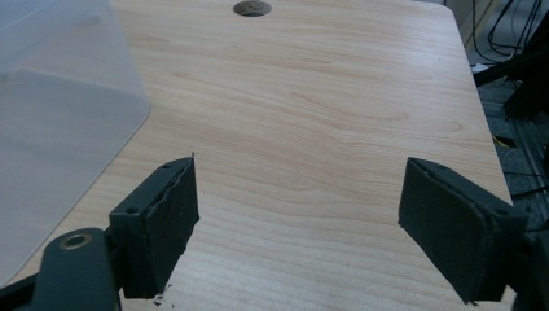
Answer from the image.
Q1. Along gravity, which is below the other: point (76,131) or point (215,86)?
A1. point (215,86)

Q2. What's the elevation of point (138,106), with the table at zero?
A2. approximately 1.5 centimeters

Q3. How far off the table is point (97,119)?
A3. approximately 3.3 centimeters

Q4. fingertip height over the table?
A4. approximately 6.7 centimeters

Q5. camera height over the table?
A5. approximately 15.8 centimeters

